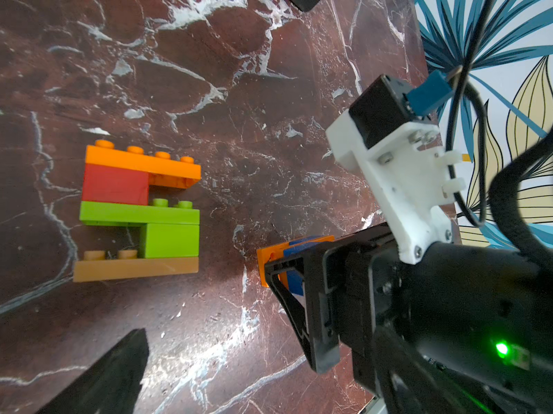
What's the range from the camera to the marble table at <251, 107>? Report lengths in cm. 23.0
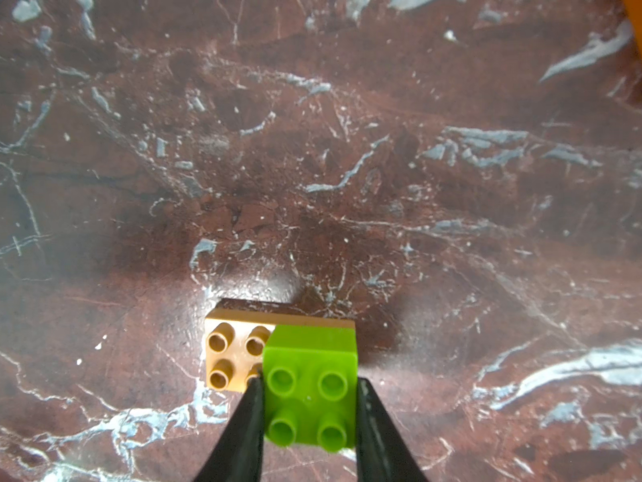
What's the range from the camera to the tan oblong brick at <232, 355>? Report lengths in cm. 11.4
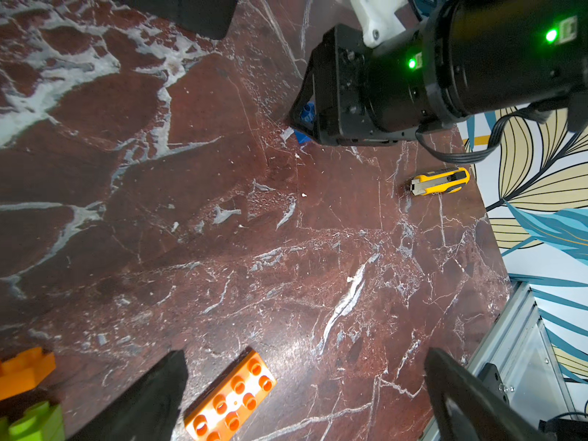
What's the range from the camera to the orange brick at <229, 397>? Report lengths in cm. 18.8
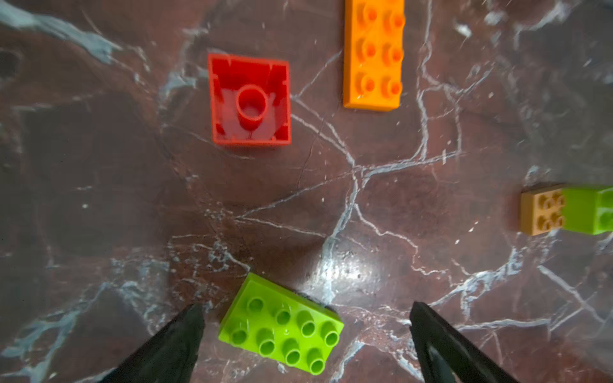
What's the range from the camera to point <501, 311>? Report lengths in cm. 18.2
